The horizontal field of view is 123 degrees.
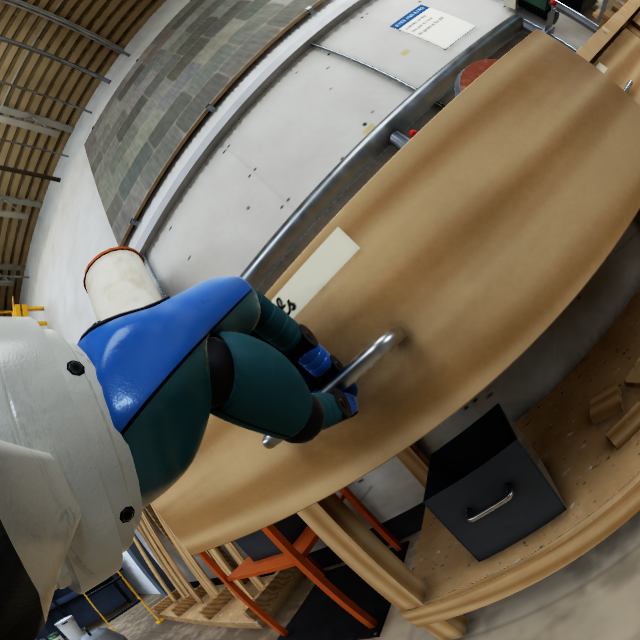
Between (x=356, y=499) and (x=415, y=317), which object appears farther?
(x=356, y=499)

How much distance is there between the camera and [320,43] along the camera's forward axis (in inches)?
48.04

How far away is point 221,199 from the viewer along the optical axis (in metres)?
1.49

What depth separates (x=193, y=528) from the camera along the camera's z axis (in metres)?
0.28

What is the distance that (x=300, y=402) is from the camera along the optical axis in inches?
3.97

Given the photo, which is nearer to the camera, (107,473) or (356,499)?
(107,473)

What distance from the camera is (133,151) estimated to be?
183.6cm

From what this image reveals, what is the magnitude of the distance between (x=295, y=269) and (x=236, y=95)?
1.93 meters

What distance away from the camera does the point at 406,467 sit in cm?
106.3

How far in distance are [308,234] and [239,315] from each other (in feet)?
4.08

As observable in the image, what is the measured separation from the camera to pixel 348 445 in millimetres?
197

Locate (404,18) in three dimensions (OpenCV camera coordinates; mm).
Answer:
(475, -1696, 1008)

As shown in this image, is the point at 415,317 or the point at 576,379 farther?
the point at 576,379

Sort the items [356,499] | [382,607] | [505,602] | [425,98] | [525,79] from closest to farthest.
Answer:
[525,79]
[505,602]
[382,607]
[425,98]
[356,499]

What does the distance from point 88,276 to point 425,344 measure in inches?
66.82

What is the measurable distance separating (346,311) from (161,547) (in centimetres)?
268.2

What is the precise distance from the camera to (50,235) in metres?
2.91

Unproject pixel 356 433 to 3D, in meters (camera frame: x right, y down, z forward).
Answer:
(0.025, 0.078, 0.194)

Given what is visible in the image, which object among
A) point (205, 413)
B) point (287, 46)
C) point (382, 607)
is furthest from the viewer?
point (287, 46)

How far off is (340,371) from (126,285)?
4.727 ft

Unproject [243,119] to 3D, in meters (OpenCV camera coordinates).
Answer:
(-0.448, -1.175, 1.433)

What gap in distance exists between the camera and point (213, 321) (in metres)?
0.09

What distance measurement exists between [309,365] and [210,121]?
2.03 metres
